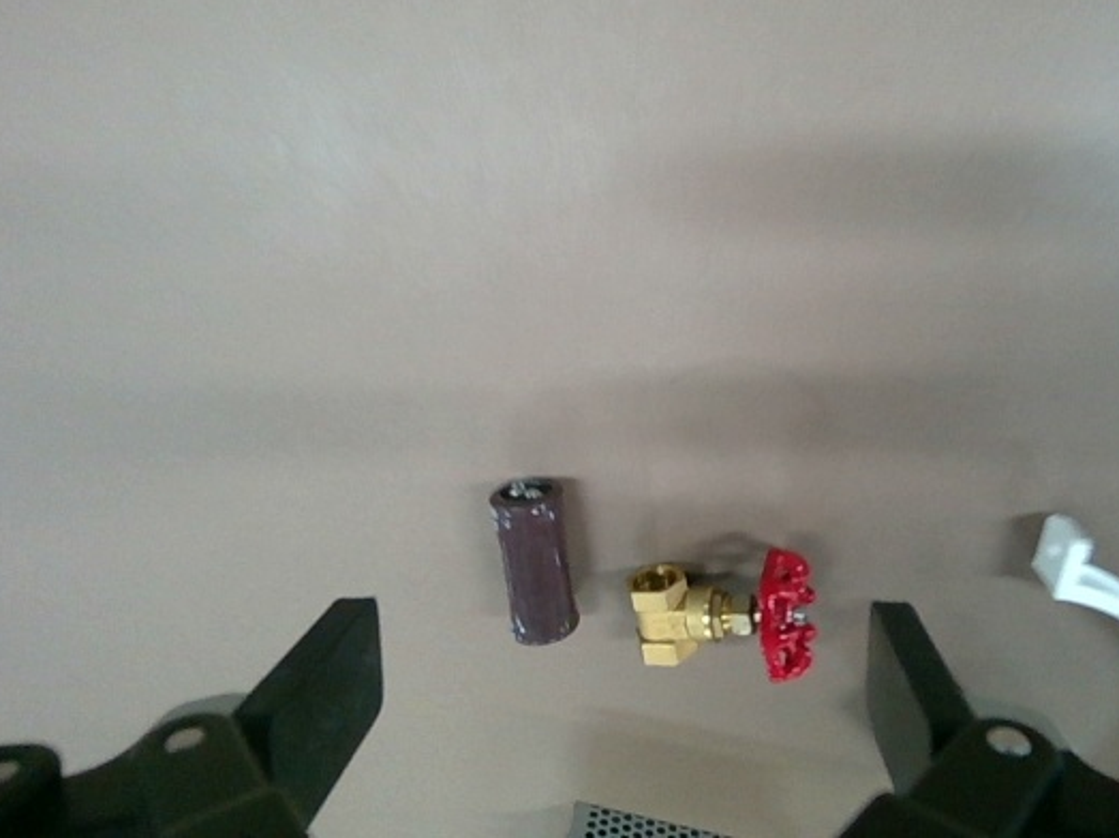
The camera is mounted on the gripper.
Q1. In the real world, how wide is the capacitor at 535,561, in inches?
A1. 1.0 in

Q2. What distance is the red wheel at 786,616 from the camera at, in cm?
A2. 31.7 cm

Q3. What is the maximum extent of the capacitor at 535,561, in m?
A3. 0.066 m

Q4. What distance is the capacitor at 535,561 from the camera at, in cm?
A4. 33.0 cm

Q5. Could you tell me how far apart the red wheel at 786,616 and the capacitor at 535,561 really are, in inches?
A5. 4.0 in

